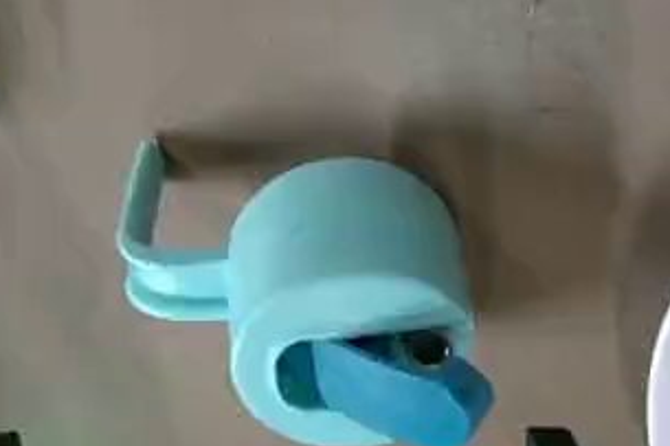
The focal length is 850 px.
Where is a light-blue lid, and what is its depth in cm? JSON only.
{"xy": [339, 304], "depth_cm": 19.3}
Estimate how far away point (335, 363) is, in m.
0.196
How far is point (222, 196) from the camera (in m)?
0.299
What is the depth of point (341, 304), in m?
0.192
